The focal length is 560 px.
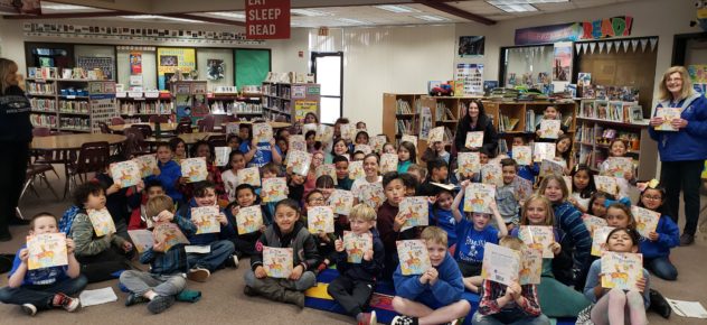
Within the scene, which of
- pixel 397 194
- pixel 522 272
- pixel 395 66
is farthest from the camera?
pixel 395 66

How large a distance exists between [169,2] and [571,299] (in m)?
8.65

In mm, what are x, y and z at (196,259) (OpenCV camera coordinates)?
(-1371, 844, 4922)

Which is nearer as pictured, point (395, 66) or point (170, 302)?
point (170, 302)

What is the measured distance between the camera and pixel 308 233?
14.7ft

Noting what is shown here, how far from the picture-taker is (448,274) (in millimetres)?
3619

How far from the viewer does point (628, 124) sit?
8.63 m

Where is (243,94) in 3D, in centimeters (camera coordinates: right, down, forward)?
(-285, -175, 1457)

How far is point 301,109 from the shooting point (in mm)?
12055

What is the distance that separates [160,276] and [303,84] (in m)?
8.19

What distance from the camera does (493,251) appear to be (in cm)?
319

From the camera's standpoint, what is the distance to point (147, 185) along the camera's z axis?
5.79m

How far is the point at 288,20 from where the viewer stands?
7336 mm

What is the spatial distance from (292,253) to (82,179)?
598 cm

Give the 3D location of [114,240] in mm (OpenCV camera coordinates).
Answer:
(-2097, 683, 4953)

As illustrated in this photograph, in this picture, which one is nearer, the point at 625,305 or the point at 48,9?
the point at 625,305

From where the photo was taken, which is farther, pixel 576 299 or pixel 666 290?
pixel 666 290

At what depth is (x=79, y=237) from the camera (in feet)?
14.7

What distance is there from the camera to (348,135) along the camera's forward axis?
26.3ft

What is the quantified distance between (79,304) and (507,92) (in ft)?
21.4

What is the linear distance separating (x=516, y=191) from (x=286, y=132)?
347cm

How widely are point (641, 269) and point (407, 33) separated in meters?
11.1

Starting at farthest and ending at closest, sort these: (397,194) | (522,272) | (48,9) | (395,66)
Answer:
(395,66) → (48,9) → (397,194) → (522,272)
